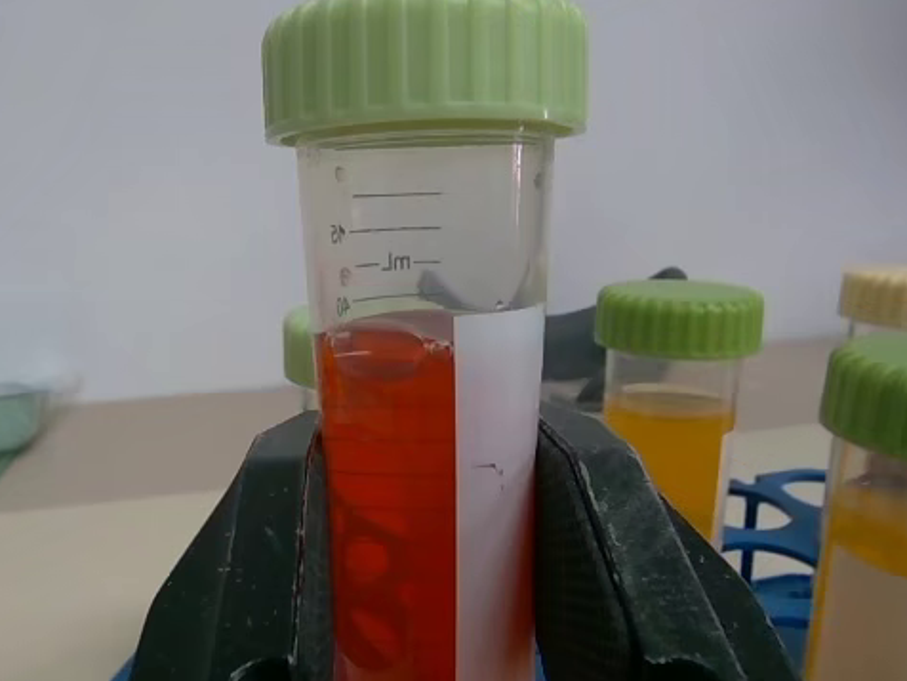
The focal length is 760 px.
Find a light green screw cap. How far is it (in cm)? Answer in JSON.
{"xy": [401, 56], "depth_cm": 6.8}
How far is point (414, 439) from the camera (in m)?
0.08
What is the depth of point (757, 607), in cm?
6.0
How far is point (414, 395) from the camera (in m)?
0.08
